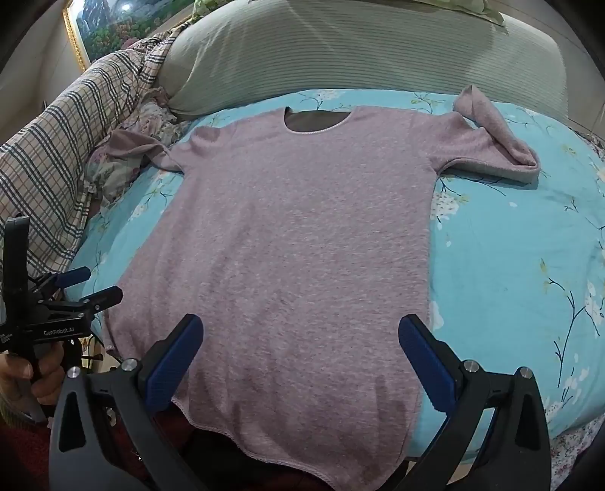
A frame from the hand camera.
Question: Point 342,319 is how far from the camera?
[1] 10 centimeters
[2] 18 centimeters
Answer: 2

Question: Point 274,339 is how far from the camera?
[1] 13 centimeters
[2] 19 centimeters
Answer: 2

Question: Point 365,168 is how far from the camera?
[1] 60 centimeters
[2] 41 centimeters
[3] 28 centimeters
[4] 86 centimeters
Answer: 3

